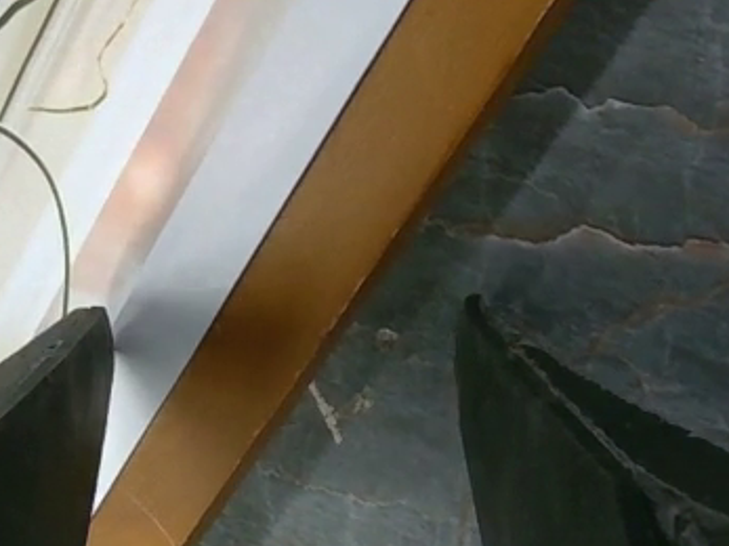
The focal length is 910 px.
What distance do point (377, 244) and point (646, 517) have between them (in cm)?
6.6

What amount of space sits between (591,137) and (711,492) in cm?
7.5

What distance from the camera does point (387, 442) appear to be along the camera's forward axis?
0.17 metres

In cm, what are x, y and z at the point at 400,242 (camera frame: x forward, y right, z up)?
(13.7, 0.5, 0.5)

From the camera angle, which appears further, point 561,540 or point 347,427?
point 347,427

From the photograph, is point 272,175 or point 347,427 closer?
point 272,175

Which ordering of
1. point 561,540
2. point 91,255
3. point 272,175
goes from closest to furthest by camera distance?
point 561,540, point 272,175, point 91,255

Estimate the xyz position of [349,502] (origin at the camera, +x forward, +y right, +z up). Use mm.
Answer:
(173, -3, -43)

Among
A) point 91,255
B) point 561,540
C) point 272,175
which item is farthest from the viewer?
point 91,255

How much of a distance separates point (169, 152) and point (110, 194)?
0.049 feet

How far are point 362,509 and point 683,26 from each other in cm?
10.0

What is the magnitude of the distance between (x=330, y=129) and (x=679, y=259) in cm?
5.8

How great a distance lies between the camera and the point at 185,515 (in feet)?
0.51

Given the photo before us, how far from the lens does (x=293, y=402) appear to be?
0.535 feet

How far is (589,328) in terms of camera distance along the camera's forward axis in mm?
150

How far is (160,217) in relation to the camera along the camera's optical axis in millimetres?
144

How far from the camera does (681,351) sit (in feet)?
0.48

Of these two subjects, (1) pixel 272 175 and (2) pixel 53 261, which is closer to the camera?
(1) pixel 272 175

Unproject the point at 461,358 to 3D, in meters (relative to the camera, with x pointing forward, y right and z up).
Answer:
(0.145, 0.015, -0.013)

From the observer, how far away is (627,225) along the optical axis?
0.14 m

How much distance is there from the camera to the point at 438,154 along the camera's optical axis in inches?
4.96

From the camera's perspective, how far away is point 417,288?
0.16 m

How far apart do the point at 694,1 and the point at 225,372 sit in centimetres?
8.9
